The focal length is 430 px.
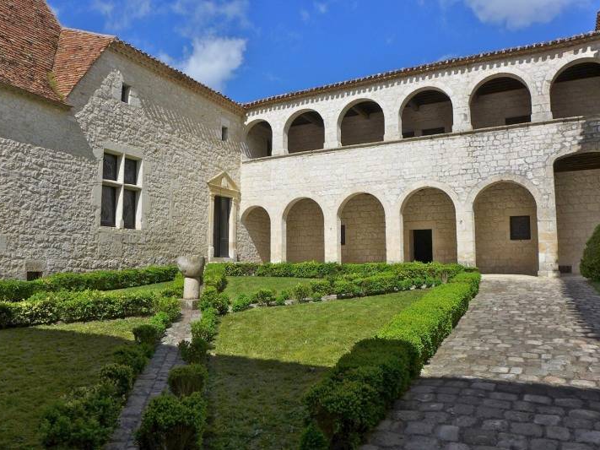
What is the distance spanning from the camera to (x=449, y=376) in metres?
5.25

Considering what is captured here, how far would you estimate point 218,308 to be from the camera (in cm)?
947

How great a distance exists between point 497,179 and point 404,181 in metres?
3.27

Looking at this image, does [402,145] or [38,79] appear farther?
[402,145]

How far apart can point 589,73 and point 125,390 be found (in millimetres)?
18957

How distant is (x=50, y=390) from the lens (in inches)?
190

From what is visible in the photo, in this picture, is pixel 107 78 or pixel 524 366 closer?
pixel 524 366

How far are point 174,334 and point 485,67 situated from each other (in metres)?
14.3

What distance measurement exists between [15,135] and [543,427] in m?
13.4

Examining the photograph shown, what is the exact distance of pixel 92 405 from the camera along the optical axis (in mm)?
3691

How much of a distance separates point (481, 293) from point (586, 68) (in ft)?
35.3

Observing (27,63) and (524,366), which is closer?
(524,366)

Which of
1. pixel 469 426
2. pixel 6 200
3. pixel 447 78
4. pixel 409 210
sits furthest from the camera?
pixel 409 210

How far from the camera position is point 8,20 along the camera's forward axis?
43.2ft

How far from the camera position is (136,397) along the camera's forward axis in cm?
477

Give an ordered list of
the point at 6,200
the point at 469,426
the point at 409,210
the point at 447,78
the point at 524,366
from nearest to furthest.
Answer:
the point at 469,426, the point at 524,366, the point at 6,200, the point at 447,78, the point at 409,210

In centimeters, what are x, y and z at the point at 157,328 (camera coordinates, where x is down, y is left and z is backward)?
(175, 240, -723)

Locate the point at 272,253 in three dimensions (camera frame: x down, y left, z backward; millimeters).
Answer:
(1265, 1222, -18900)

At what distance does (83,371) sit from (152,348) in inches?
35.7

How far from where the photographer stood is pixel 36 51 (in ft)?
44.2

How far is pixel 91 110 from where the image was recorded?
13641 millimetres

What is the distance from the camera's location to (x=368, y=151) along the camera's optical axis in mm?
17293

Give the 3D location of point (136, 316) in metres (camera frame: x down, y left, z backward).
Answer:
(1.97, 3.54, -9.31)
